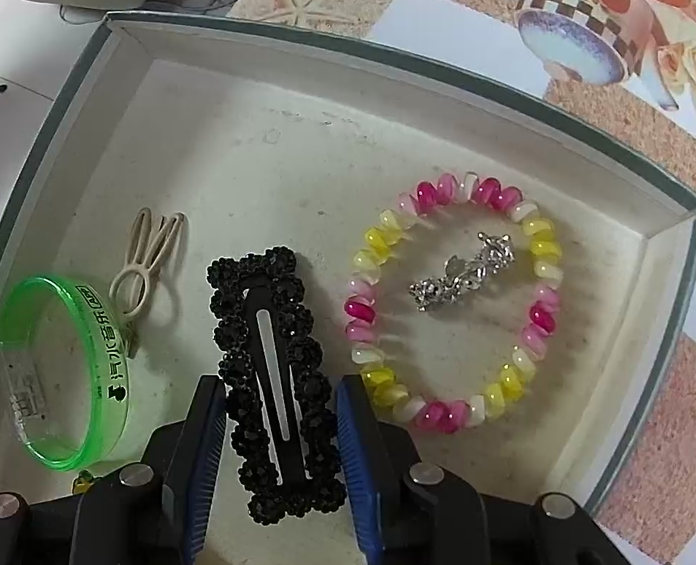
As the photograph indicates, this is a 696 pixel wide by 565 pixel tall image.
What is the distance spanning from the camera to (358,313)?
128 mm

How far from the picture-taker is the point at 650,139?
0.123 m

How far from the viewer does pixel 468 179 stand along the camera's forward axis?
5.03 inches

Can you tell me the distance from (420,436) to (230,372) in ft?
0.190

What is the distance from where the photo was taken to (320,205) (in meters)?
0.140

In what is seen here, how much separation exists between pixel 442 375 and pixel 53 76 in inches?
52.23

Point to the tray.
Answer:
(681, 247)

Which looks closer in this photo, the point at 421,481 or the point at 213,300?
the point at 421,481

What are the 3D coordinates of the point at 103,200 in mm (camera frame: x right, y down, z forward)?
(-98, -34, 161)

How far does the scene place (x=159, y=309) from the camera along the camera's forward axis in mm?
147

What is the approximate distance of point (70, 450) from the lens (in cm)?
14.2

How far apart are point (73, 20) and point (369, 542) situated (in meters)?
1.465

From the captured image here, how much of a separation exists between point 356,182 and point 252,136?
4.2cm

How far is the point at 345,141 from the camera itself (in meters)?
0.141

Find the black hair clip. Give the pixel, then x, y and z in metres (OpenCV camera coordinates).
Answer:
(277, 379), at (-0.019, 0.026, 0.119)

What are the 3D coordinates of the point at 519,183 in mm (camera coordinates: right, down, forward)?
(53, -29, 127)

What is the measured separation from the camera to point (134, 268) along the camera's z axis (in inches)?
5.85

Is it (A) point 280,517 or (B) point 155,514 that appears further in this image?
(A) point 280,517

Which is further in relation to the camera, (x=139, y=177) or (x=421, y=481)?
(x=139, y=177)
